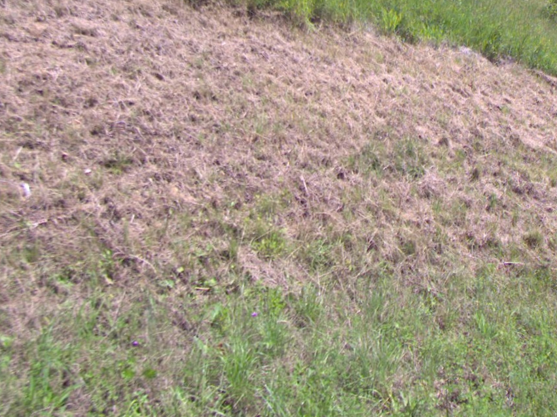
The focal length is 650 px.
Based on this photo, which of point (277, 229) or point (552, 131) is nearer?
point (277, 229)

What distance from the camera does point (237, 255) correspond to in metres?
4.08

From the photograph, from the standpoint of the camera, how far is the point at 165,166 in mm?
4487

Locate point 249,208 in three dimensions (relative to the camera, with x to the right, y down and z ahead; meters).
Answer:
(-0.19, 0.00, 4.47)

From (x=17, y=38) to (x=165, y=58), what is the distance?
115 cm

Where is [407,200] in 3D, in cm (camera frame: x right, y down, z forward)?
(110, -6, 542)

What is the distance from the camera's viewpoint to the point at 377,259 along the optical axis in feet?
14.9

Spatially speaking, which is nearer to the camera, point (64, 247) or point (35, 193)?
point (64, 247)

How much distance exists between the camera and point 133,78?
5302 mm

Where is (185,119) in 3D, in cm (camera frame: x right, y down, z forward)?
(-71, -66, 514)

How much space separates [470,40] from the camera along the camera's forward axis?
32.3 ft

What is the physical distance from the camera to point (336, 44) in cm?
759

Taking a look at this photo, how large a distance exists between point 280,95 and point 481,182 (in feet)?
7.05

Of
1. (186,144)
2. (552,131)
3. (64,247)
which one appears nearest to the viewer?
(64,247)

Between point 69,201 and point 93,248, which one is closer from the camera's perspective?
point 93,248

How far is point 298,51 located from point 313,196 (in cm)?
246

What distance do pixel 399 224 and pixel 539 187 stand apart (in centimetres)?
243

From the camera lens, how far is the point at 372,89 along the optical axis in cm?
700

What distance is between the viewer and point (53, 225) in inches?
151

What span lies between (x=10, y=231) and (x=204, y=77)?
2.51 meters

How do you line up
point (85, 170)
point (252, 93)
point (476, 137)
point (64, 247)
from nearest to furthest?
point (64, 247), point (85, 170), point (252, 93), point (476, 137)

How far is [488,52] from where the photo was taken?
10.0 meters

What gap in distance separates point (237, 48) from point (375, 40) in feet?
8.11
